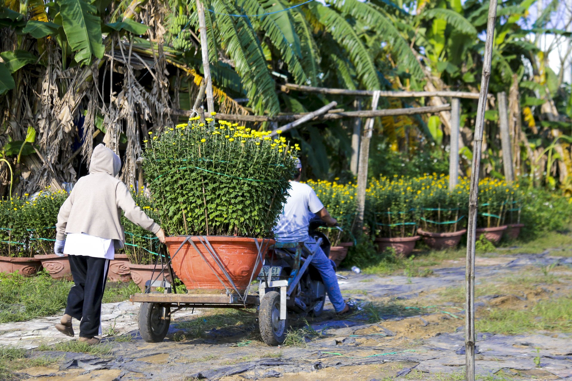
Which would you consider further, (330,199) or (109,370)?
(330,199)

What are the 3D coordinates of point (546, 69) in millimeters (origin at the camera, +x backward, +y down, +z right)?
(-37969, -4055, 8713)

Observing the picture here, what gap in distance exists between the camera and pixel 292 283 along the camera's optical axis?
1079 centimetres

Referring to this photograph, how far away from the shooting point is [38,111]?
1820 cm

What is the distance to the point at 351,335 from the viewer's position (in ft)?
34.7

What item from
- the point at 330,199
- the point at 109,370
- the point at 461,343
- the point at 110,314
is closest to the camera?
the point at 109,370

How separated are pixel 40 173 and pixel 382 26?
10072 mm

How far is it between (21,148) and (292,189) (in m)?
7.03

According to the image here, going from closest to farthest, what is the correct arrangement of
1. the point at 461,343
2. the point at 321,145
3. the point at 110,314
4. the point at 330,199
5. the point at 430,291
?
the point at 461,343, the point at 110,314, the point at 430,291, the point at 330,199, the point at 321,145

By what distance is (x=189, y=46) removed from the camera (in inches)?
853

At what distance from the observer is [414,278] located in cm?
1725

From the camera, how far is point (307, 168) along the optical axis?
28.9 metres

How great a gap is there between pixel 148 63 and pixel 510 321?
10.5 metres

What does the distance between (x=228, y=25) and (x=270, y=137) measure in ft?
33.1

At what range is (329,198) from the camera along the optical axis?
18.4 meters

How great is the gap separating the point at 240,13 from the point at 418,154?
611 inches

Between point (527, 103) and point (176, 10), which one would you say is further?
point (527, 103)

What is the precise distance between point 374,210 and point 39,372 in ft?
42.8

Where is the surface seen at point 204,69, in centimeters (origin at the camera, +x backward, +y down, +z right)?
(-1642, -175, -118)

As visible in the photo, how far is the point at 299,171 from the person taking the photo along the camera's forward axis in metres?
11.6

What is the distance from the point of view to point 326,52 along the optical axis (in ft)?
91.7

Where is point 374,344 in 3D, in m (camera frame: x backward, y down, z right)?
(-9.98, 1.35, 0.77)

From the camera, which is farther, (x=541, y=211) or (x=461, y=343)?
(x=541, y=211)
